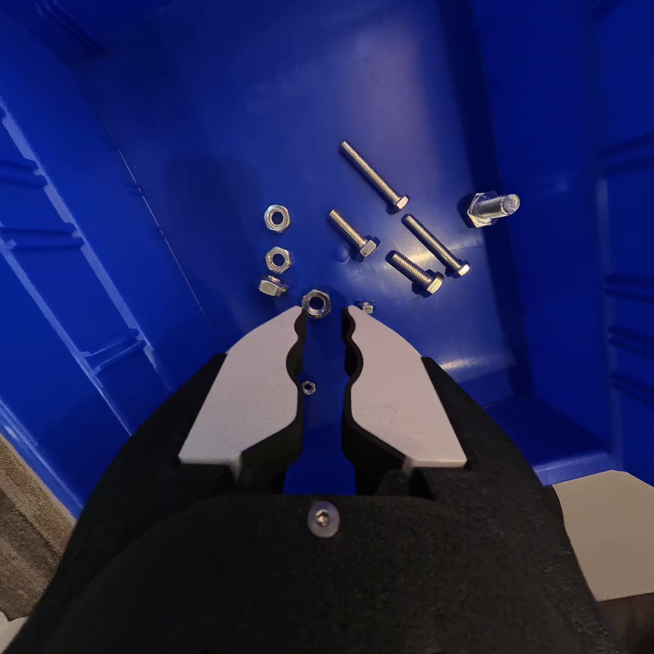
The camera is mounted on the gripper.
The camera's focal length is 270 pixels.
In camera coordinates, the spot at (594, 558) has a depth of 23 cm.
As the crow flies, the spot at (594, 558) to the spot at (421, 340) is 26 cm.
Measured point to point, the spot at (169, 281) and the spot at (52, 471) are 10 cm apart.
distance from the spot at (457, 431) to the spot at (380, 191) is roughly 12 cm
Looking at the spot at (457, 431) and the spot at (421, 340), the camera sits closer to the spot at (457, 431).
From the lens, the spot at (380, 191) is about 14 cm away.
